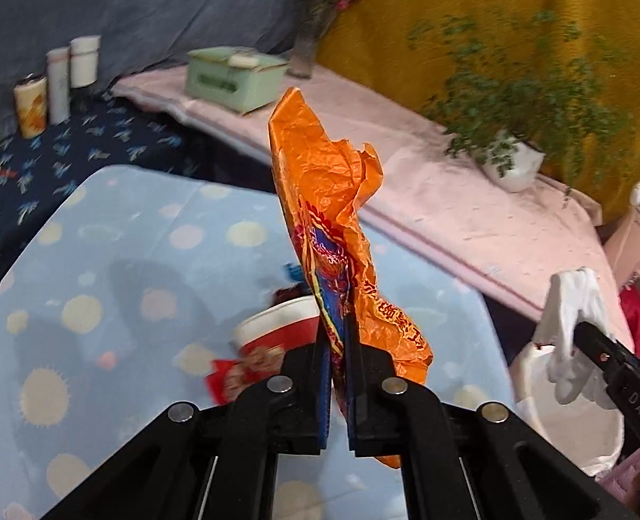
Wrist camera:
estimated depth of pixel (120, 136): 58 centimetres.
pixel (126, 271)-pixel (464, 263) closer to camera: Pixel (126, 271).
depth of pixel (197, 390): 27 centimetres.
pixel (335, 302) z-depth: 13 centimetres.
